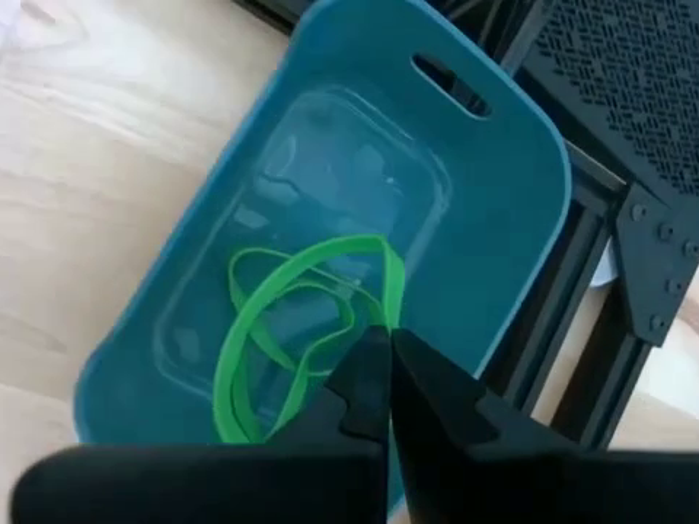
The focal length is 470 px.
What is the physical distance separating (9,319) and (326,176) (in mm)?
122

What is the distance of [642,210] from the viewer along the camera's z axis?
21.8 centimetres

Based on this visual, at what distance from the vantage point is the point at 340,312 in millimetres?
193

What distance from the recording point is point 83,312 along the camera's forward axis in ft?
0.548

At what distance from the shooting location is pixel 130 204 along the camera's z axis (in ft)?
0.550

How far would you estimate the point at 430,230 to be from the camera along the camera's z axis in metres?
0.200

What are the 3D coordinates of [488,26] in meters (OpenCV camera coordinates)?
(0.054, -0.091, 0.182)

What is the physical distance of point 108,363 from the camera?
135 mm

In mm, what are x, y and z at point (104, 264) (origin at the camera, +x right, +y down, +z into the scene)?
(-87, 1, 167)

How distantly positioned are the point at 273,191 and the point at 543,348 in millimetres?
140

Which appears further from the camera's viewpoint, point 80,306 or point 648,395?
point 648,395

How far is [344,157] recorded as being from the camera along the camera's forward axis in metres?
0.187

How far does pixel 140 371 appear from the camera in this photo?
0.166m

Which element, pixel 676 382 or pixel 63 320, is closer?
pixel 63 320

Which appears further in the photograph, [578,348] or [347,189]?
[578,348]

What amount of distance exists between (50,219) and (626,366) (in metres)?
0.260

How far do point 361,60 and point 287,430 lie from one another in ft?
0.445
